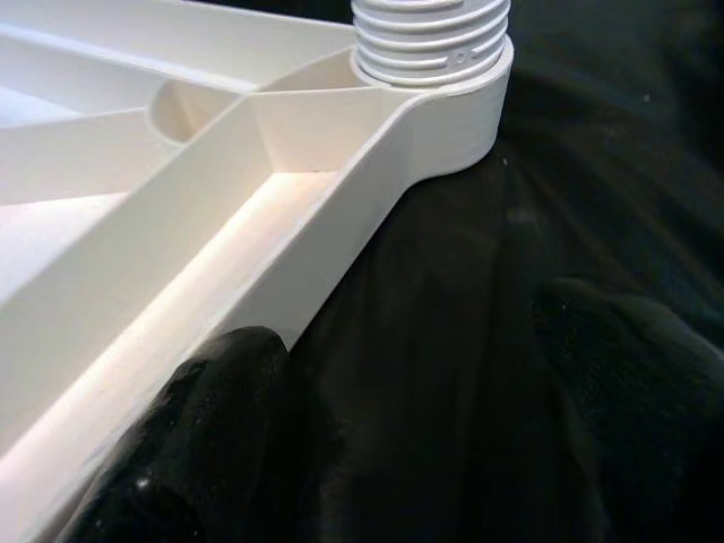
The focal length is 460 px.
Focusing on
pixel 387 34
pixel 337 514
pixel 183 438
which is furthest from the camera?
pixel 387 34

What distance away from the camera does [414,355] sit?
4.88 inches

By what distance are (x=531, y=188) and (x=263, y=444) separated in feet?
0.418

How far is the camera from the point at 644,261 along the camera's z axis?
13.5 cm

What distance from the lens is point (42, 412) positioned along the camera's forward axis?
126 millimetres

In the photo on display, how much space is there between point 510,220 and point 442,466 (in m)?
0.085

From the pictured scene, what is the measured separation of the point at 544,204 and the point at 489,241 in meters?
0.027

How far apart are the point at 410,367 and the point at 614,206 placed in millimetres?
91

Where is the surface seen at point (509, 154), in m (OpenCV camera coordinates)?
(0.058, -0.044, 0.181)

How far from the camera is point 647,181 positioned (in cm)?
15.8

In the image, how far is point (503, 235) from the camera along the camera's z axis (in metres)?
0.151

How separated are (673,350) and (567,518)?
4.8 cm

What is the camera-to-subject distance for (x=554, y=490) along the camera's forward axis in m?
0.097

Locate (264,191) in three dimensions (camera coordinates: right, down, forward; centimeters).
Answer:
(-3.8, -2.9, 17.6)

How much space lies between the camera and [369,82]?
156mm

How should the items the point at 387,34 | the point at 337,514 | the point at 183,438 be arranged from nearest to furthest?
1. the point at 183,438
2. the point at 337,514
3. the point at 387,34

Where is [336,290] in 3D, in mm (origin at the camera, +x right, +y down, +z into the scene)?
(-8, 7, 139)

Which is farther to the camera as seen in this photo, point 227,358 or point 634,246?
point 634,246

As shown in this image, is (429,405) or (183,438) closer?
(183,438)

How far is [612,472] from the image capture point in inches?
3.08

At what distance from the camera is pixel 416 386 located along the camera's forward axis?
0.118m
